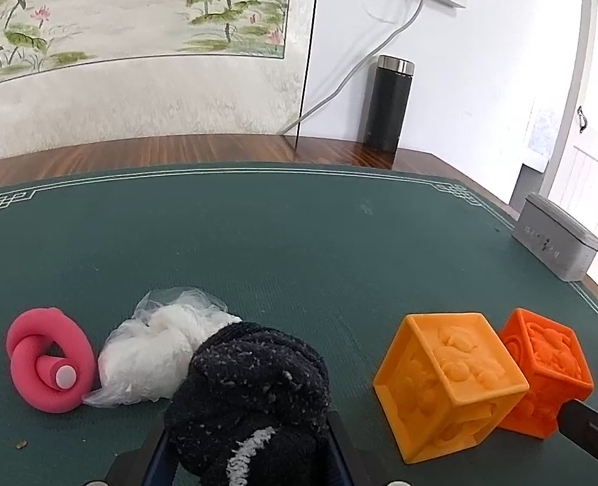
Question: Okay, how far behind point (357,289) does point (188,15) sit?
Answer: Around 24.3 cm

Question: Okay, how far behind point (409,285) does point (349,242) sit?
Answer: Around 4.4 cm

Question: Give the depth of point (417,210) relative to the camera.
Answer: Around 44.9 cm

